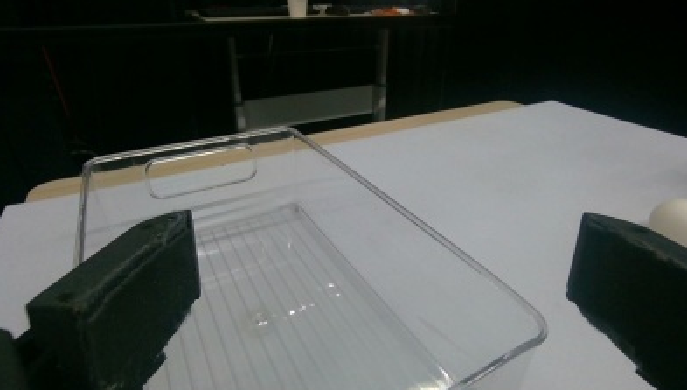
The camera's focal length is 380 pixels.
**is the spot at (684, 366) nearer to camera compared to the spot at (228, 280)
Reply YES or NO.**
YES

